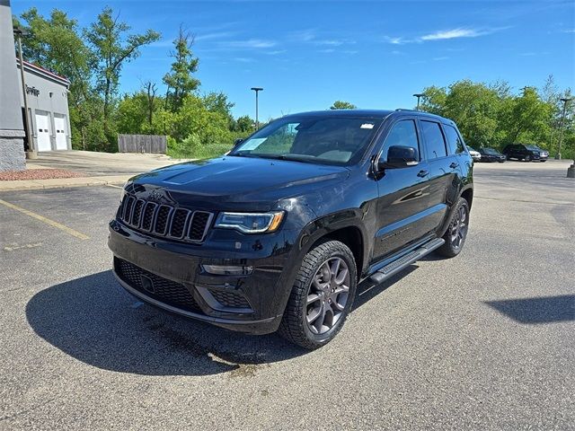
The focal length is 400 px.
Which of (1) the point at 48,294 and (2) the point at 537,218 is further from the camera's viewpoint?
(2) the point at 537,218

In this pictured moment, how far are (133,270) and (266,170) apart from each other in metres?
1.28

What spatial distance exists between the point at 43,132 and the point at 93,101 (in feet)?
74.5

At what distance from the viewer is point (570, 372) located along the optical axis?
280cm

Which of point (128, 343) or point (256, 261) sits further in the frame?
point (128, 343)

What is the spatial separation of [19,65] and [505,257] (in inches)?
1129

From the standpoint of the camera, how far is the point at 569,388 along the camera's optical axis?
103 inches

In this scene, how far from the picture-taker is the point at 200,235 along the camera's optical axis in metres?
2.57

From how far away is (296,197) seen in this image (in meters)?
2.69

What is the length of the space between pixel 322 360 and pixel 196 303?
1.01m

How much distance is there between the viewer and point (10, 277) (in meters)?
4.24

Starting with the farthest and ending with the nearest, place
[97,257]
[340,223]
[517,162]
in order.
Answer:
[517,162] → [97,257] → [340,223]

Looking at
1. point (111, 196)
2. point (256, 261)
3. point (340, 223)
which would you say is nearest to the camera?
point (256, 261)

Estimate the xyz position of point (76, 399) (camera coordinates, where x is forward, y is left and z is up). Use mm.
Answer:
(2369, 1246, -1087)

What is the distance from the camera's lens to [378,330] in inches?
132

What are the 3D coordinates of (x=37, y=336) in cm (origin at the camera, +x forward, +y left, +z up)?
(308, 192, -93)

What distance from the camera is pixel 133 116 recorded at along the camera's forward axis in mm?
50875

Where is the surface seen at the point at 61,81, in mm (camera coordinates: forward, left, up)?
(31625, 17837, 10603)

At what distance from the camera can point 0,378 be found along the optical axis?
255cm

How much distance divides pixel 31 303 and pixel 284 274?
2551 mm

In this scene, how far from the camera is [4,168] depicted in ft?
42.8

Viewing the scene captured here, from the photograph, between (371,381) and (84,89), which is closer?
(371,381)

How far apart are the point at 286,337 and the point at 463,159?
396 centimetres
